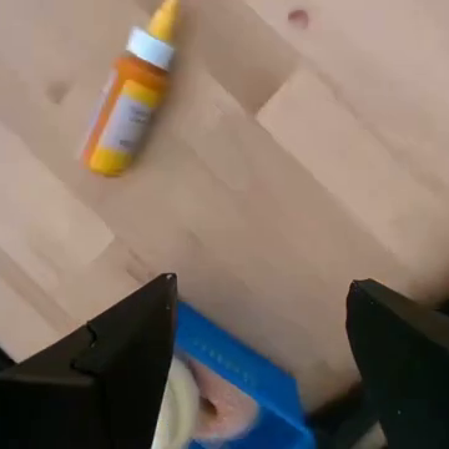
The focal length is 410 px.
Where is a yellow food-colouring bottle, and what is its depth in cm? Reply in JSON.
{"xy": [135, 87], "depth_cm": 25.6}
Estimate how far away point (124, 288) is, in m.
0.335
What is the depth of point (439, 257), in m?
0.265
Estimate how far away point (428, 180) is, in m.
0.254
